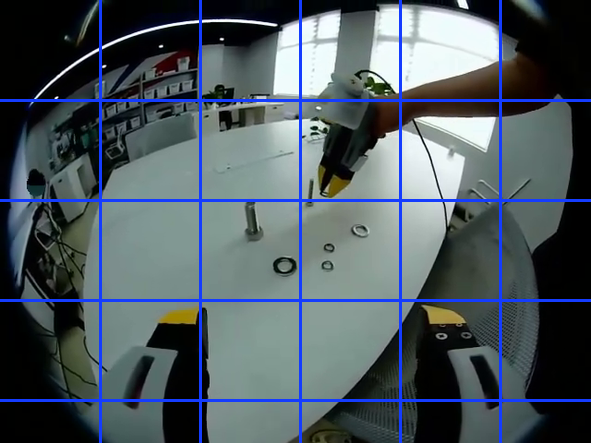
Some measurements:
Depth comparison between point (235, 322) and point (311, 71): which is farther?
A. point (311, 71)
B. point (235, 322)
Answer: A.
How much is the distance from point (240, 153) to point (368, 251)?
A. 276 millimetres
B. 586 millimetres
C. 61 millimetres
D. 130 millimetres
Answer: B.
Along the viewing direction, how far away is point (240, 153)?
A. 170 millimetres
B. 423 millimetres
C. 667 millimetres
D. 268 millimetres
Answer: C.
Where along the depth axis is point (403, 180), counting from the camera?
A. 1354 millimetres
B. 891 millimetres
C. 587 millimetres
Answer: C.
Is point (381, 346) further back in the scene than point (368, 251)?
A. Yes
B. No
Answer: B.
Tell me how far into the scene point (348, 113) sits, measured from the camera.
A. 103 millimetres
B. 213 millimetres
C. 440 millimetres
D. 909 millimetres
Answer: B.
